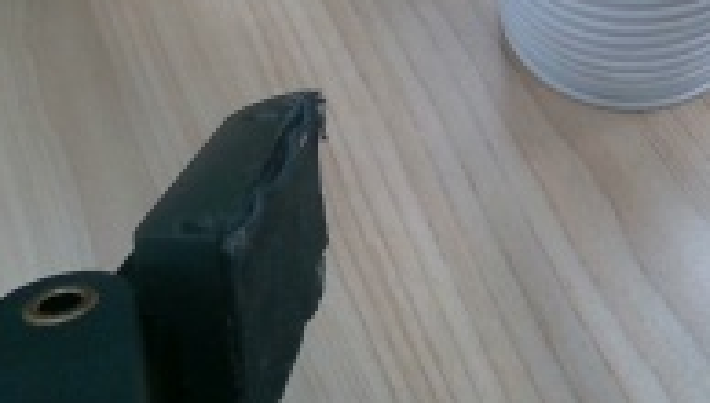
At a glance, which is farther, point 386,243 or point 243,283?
point 386,243

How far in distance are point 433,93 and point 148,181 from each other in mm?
82

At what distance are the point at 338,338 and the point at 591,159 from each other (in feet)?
0.249

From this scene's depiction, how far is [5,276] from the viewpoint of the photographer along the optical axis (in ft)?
0.754

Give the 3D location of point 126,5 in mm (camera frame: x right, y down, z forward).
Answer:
(-70, -61, 254)

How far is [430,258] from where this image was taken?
0.198 meters

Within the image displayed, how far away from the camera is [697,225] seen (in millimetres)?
183

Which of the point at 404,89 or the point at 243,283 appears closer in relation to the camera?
the point at 243,283

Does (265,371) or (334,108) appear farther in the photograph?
(334,108)

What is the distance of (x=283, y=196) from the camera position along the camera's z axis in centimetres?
8.3

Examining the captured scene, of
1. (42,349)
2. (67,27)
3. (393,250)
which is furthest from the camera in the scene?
(67,27)

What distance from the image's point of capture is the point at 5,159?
9.61 inches

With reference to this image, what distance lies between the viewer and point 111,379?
0.064 m

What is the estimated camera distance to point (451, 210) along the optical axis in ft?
0.659

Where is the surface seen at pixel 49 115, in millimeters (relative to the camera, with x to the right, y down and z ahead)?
(-88, -26, 246)

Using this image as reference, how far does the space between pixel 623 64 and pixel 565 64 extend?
15 mm

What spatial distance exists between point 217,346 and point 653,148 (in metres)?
0.148

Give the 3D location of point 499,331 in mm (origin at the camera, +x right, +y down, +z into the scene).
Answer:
(34, 30, 187)

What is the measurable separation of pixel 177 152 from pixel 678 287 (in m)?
0.137

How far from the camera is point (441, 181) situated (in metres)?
0.204

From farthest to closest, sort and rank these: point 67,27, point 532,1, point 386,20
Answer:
point 67,27 > point 386,20 > point 532,1

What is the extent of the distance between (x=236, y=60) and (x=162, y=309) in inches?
6.70

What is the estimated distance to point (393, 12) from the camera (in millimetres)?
227
